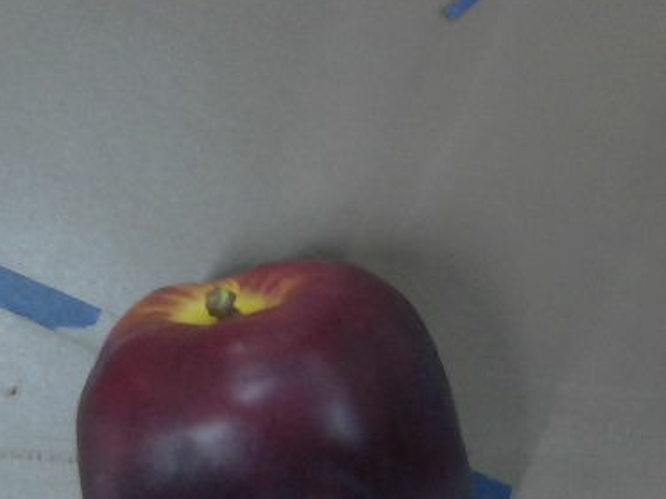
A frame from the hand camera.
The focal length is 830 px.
* **the surface at <76, 226> distance from lens:** 19.8 centimetres
* **dark maroon-red apple position in the image:** <280, 476>
* **range to the surface at <183, 474>:** 14.0 centimetres
